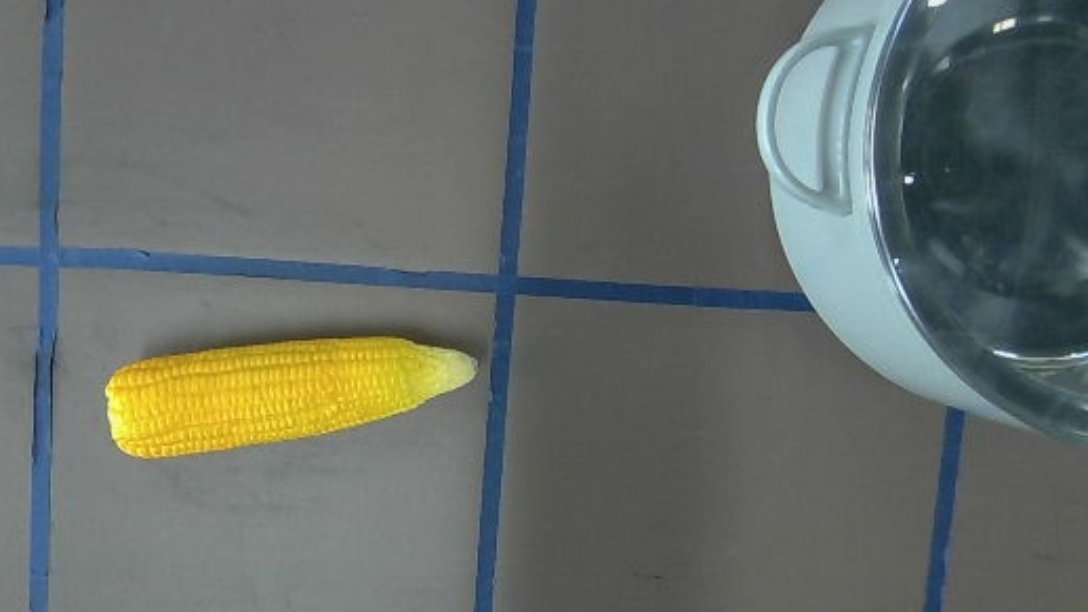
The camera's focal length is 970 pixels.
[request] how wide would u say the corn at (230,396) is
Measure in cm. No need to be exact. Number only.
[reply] 5
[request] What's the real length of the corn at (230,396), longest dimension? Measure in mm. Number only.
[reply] 181
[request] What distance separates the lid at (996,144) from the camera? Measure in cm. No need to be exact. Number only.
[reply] 45
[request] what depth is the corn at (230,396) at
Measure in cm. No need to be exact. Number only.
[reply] 47
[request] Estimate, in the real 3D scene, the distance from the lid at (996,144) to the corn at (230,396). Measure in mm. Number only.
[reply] 381
